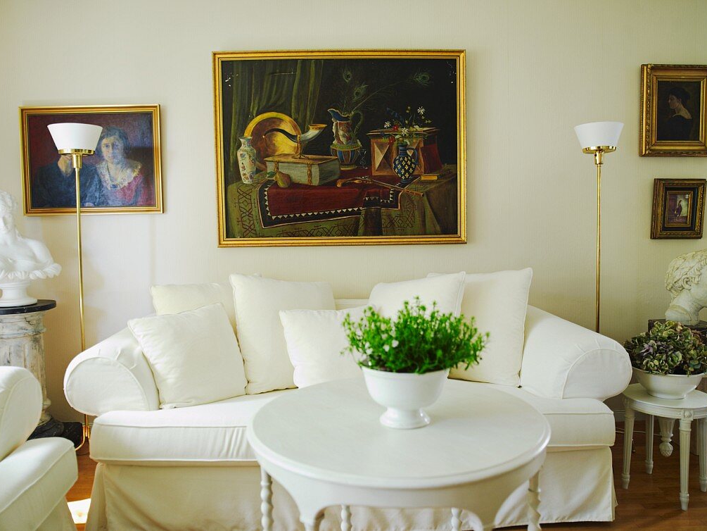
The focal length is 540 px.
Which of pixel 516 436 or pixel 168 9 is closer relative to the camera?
pixel 516 436

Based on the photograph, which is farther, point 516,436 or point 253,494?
point 253,494

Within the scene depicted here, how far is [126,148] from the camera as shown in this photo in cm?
316

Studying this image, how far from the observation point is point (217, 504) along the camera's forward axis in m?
2.18

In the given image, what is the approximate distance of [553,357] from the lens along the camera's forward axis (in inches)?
93.9

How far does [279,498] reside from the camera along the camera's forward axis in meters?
2.15

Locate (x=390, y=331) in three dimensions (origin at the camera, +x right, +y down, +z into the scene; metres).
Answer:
(0.10, 0.18, 1.51)

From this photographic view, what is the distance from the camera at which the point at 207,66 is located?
316cm

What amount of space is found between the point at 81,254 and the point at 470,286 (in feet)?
7.44

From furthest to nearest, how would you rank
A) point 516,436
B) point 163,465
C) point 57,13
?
1. point 57,13
2. point 163,465
3. point 516,436

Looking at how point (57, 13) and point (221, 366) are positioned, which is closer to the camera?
point (221, 366)

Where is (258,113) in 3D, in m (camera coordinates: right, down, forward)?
(-0.56, -0.90, 3.16)

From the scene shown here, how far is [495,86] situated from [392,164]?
30.6 inches

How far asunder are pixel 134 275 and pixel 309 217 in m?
1.12

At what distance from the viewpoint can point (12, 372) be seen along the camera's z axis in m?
1.83

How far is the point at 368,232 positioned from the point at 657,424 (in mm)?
2083

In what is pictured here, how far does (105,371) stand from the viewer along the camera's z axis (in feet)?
7.18

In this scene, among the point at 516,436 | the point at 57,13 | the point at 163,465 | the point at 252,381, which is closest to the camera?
the point at 516,436

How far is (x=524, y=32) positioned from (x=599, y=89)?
1.85ft

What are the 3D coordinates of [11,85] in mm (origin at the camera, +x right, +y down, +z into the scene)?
(-2019, -1062, 3144)

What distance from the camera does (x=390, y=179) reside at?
3209mm

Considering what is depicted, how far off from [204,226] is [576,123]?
2335 millimetres

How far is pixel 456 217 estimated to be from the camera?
3.23 meters
